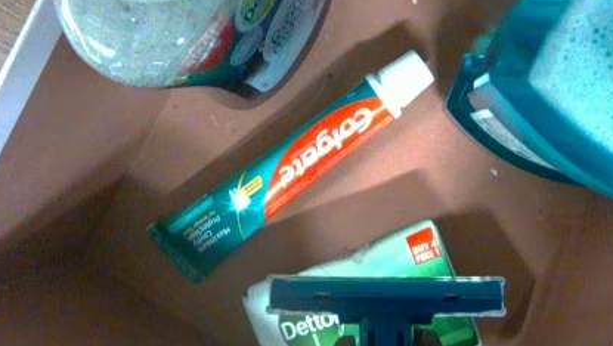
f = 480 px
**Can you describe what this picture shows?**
A view down into a brown container holding a tube of toothpaste, a Dettol pack, a clear container with labels and a teal object, with a dark blue bar-shaped part at the bottom edge.

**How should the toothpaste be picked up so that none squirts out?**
Gently, without squeezing the tube.

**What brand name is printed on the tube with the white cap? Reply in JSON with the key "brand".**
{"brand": "Colgate"}

**I want to know how far the toothpaste tube at (290,166) is from the camera. (Unit: cm)**
20.6

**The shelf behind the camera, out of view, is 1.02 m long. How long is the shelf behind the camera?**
The shelf behind the camera is 1.02 m long.

